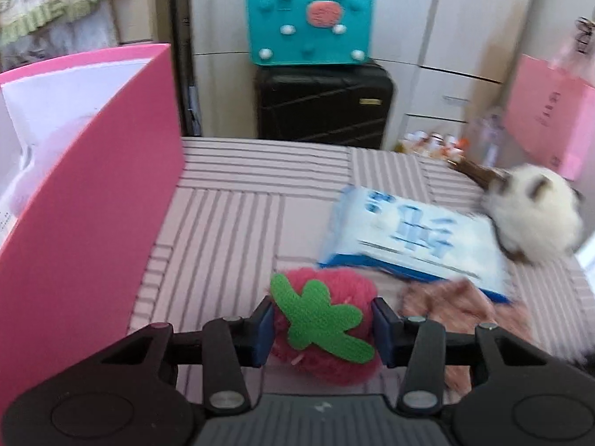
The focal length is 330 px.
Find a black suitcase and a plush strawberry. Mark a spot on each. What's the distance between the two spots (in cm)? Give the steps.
Black suitcase: pixel (318, 104), depth ≈ 74.1 cm
Plush strawberry: pixel (323, 313), depth ≈ 13.6 cm
Difference across the image ≈ 33.0 cm
Depth difference = 74.1 - 13.6 = 60.5 cm
Distance = √(difference across the image² + depth difference²) = √(33.0² + 60.5²) = 68.9 cm
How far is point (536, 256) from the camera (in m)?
0.21
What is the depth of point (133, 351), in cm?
7.6
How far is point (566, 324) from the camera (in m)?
0.19
